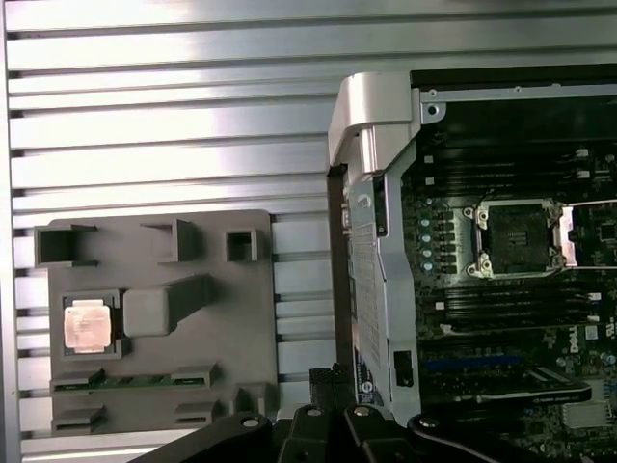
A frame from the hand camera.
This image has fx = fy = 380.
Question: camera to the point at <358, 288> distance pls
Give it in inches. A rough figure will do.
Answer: 12

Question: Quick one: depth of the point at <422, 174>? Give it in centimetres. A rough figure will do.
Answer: 36

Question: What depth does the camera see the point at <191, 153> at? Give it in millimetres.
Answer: 383

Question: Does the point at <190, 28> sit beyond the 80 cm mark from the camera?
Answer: no

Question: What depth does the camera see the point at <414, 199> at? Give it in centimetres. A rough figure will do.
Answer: 37

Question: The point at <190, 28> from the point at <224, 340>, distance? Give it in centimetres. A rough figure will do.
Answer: 32

